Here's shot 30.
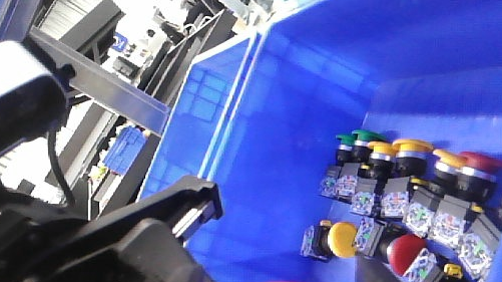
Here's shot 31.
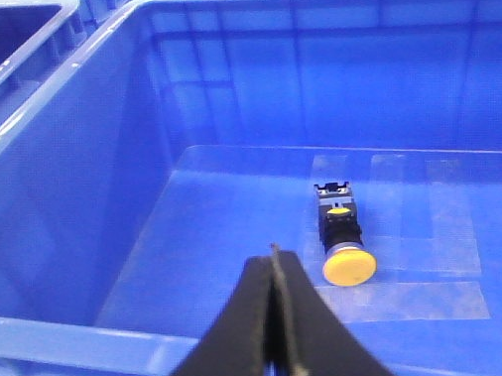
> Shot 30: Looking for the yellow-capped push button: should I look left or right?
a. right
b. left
a
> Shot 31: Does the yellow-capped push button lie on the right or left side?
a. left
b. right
b
